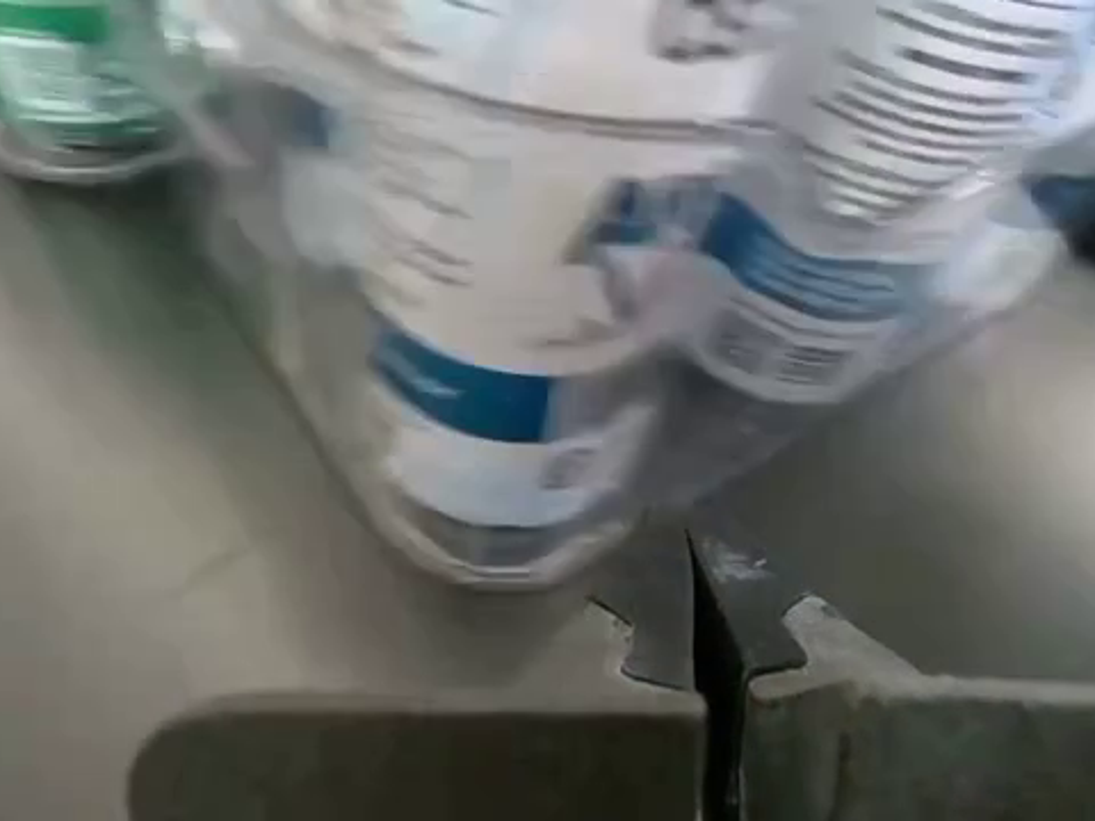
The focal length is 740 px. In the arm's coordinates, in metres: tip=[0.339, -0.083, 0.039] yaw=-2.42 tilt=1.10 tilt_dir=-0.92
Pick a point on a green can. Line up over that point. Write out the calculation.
Green can: at (33, 60)
Spot straight below the gripper: (613, 663)
Error right in the image ≈ -0.153 m
Error up in the image ≈ 0.131 m
Image right, in the arm's axes = (cos(yaw), sin(yaw)) = (cos(-2.42), sin(-2.42)) = (-0.751, -0.661)
Image up, in the arm's axes = (-sin(yaw), cos(yaw)) = (0.661, -0.751)
Move = error right * image right + error up * image up = -0.153 * (-0.751, -0.661) + 0.131 * (0.661, -0.751) = (0.201, 0.003) m
Target = tip + move = (0.339, -0.083) + (0.201, 0.003) = (0.540, -0.080) m
Distance to move = sqrt(0.201^2 + 0.003^2) = 0.201 m
Already lined up (within 0.02 m)? 0.201 >= 0.02, so no
